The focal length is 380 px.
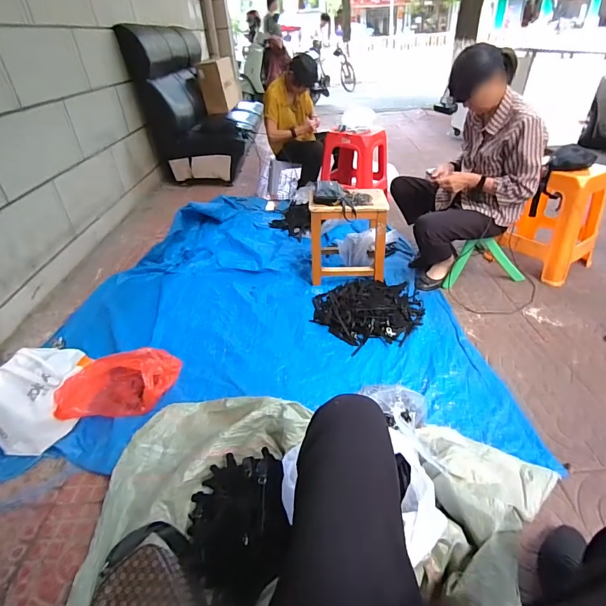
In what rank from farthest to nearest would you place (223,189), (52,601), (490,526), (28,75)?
(223,189) > (28,75) > (52,601) > (490,526)

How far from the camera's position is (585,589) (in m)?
0.45

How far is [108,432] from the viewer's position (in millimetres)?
1105

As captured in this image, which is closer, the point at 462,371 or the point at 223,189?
the point at 462,371

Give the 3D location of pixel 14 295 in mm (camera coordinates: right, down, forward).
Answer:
(-1076, -38, 1483)

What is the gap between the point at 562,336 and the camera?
133.2cm

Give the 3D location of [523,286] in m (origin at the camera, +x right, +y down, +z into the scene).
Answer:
(0.942, -0.079, 1.582)

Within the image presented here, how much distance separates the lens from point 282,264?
180.4cm

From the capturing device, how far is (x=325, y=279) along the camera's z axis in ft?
5.62

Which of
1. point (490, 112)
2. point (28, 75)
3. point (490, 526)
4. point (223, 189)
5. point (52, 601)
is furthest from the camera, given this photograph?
point (223, 189)

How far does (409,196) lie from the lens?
176.3 centimetres

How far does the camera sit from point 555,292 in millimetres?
1537

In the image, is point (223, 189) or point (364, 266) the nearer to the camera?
point (364, 266)

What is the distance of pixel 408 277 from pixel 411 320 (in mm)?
325

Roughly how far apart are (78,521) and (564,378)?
1.37 meters

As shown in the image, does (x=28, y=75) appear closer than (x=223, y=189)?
Yes

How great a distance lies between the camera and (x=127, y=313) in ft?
5.07

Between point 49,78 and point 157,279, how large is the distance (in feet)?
3.18

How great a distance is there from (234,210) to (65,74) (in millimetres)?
990

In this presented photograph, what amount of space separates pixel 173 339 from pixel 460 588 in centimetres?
112.3

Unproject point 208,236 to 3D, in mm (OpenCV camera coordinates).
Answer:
(-494, -360, 1995)

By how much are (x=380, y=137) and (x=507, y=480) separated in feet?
6.21

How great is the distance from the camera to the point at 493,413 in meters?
1.09
